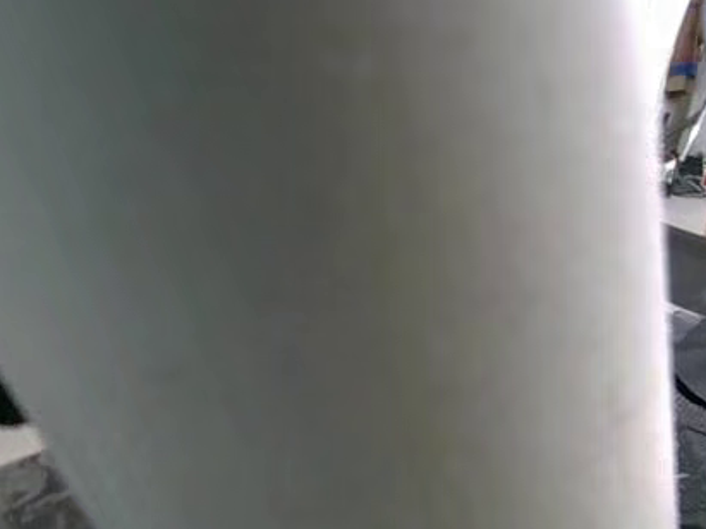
Taking depth into account, the point at (236, 54) and the point at (93, 225) are 1.4 centimetres apart.
The depth of the leg at (287, 279) is 4.5 centimetres.
Taking depth into account, the point at (248, 437) and the leg at (287, 279) are 1.3 centimetres apart.
